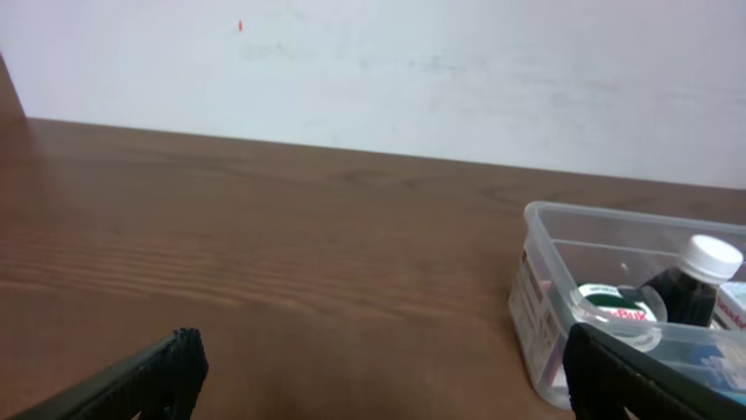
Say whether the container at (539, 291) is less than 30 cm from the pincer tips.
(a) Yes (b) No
(a) Yes
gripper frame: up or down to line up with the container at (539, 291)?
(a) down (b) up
(a) down
